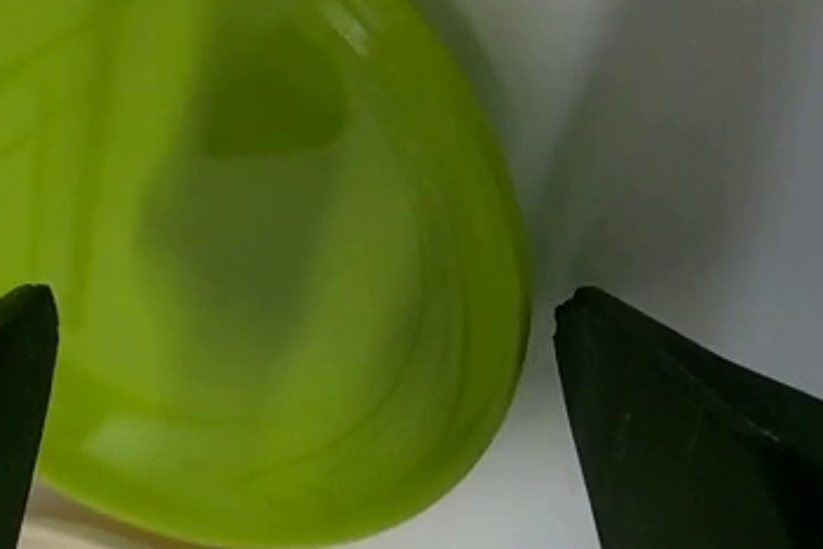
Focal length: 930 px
How far must the fingertips go to be at the green plate located at (139,158)?
Answer: Around 42 millimeters
